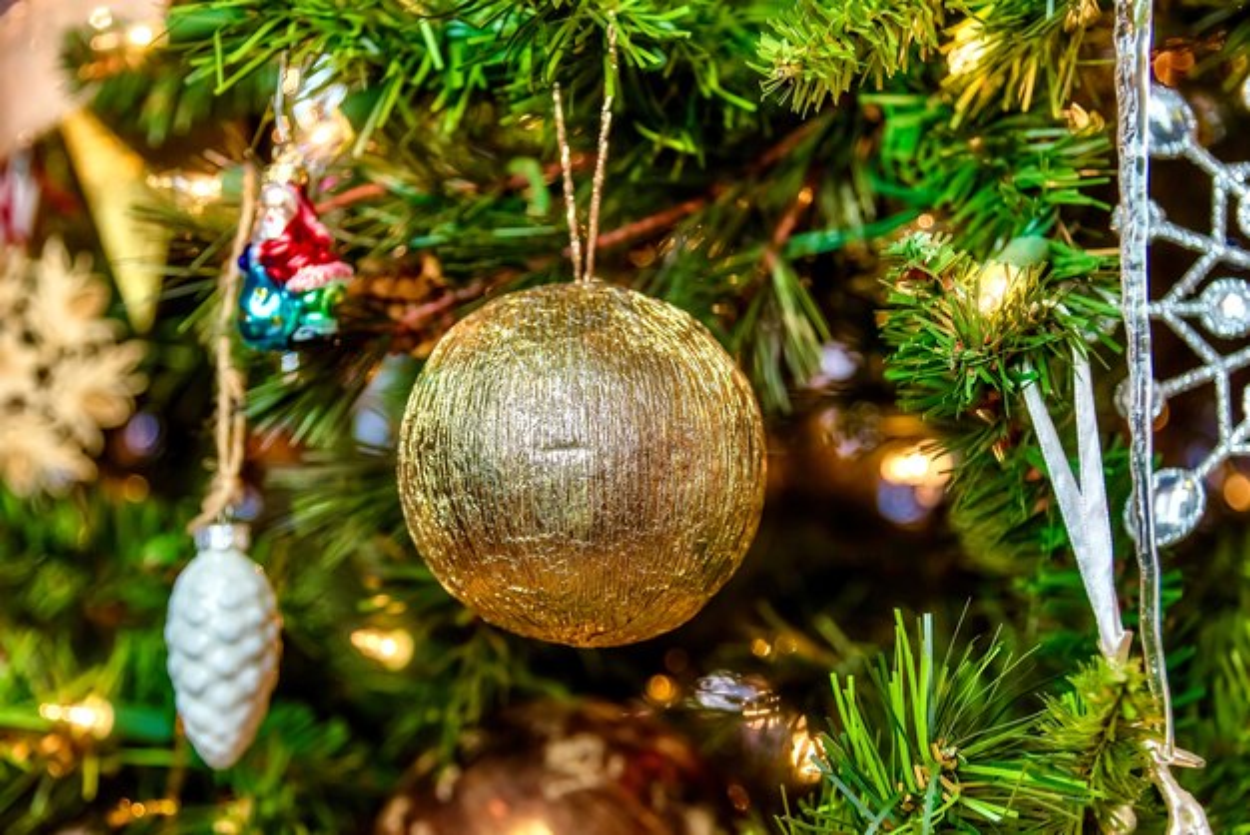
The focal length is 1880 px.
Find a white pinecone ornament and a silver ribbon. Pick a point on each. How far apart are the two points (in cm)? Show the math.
White pinecone ornament: at (222, 646), depth ≈ 46.9 cm
Silver ribbon: at (1085, 502), depth ≈ 39.9 cm
Offset in the image plane ≈ 20.2 cm
Depth offset = 46.9 - 39.9 = 7.0 cm
Distance = sqrt(offset in the image plane^2 + depth offset^2) = sqrt(20.2^2 + 7.0^2) = 21.4 cm
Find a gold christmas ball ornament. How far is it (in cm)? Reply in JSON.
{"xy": [584, 466], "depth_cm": 39.3}
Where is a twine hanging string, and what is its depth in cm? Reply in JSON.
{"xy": [228, 382], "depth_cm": 50.0}
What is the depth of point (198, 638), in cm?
47.0
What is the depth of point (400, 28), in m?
0.448
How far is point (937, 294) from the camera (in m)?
0.396
